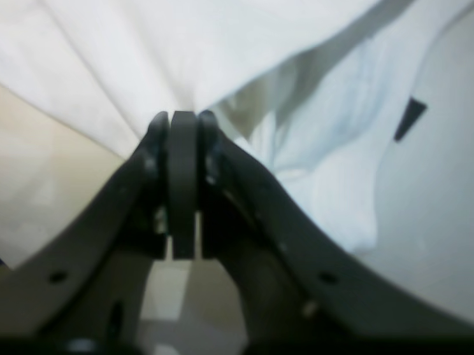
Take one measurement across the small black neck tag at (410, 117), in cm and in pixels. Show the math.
Physical span ≈ 2.2 cm
Opposite edges: (398, 141), (419, 101)
Apparent span = √((419 − 398)² + (141 − 101)²) = 45 px
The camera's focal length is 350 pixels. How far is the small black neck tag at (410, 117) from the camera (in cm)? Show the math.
Distance = focal length × physical span / apparent span = 350 × 2.2 / 45 = 17.1 cm
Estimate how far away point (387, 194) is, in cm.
17.0
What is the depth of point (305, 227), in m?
0.070
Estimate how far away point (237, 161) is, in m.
0.092
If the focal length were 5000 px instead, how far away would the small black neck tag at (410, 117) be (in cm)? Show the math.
Distance = focal length × physical span / apparent span = 5000 × 2.2 / 45 = 244.4 cm
